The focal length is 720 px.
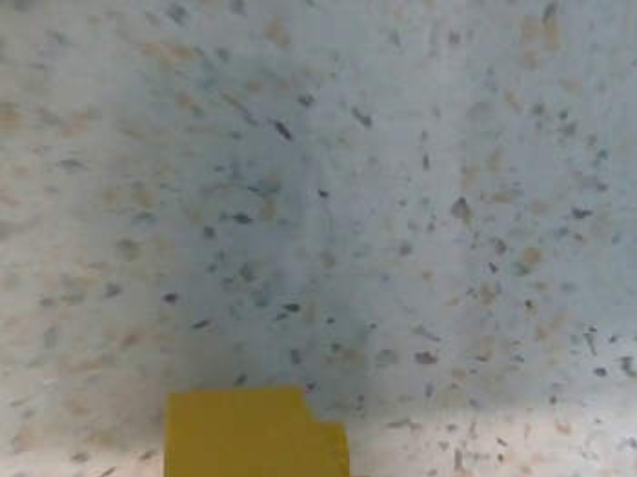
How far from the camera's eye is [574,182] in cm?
11.7

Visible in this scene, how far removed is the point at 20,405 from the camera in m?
0.108

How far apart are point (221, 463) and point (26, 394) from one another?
0.046 m

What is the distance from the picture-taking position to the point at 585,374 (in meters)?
0.121

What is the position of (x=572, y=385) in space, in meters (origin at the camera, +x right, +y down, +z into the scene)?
(0.043, 0.025, 0.121)

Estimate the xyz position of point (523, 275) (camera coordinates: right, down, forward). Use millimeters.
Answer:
(33, 6, 118)

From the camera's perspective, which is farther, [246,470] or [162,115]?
[162,115]

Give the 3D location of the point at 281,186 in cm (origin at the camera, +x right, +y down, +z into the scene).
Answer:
(-0.6, -0.8, 11.0)

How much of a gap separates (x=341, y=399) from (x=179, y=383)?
0.087ft

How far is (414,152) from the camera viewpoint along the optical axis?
11.3 cm

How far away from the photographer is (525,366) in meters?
0.120

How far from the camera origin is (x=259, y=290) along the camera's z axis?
0.111 meters

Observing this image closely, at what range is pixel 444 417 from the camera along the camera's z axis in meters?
0.119

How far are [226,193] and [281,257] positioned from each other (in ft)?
0.042

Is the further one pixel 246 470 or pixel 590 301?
pixel 590 301

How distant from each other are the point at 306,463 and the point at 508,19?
0.074m

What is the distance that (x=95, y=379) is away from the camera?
10.9 cm

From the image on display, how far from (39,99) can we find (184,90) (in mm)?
21

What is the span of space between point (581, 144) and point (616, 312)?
0.028 m

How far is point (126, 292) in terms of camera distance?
0.108 m
